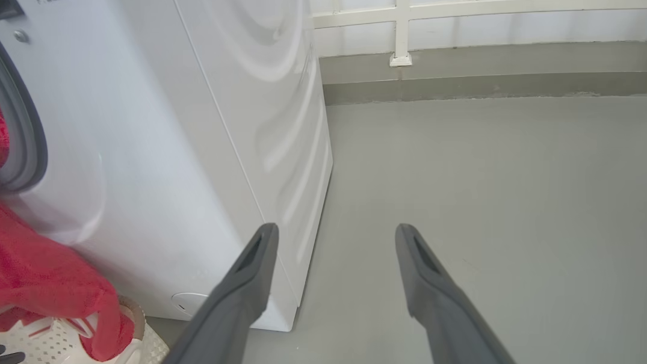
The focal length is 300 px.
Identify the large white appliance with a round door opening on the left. It is a front-loading washing machine.
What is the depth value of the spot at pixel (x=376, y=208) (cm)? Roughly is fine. 61
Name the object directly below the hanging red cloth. A white basket with holes
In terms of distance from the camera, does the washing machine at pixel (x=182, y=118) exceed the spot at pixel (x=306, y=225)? No.
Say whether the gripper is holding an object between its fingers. No, it is empty.
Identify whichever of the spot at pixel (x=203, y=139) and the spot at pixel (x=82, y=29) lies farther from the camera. spot at pixel (x=203, y=139)
